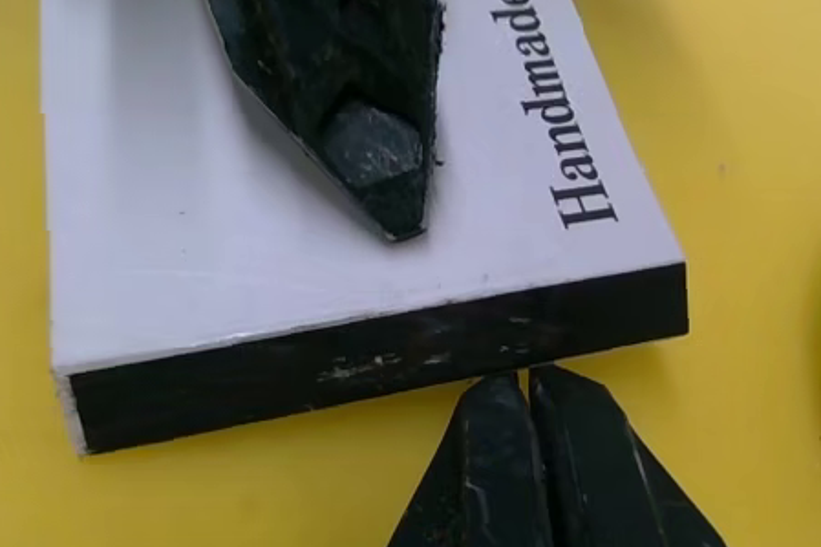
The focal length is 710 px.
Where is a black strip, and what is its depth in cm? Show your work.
Location: (377, 363)
Edges: (67, 414), (685, 296)
Size in pixels = √((685 - 67)² + (414 - 296)²) = 629 px
Physical size ≈ 8.4 cm
Depth = focal length × physical size / size in pixels = 710 × 8.4 / 629 = 9.5 cm
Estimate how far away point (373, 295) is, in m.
0.092
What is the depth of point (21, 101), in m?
0.112
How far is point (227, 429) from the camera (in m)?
0.092
